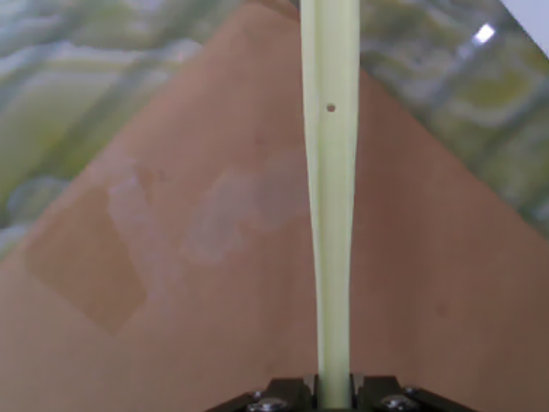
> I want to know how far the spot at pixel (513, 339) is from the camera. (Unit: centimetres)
In this image, the depth of the spot at pixel (513, 339) is roughly 33.7 centimetres.
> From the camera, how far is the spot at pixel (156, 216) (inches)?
The spot at pixel (156, 216) appears at a camera distance of 13.2 inches.
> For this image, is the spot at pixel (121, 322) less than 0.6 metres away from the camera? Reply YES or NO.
YES
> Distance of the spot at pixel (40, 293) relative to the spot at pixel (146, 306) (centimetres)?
The segment joining the spot at pixel (146, 306) and the spot at pixel (40, 293) has a length of 5.1 centimetres.
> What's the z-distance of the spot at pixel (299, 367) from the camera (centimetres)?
The depth of the spot at pixel (299, 367) is 33.8 centimetres.
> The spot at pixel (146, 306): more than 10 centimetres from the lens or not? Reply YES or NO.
YES
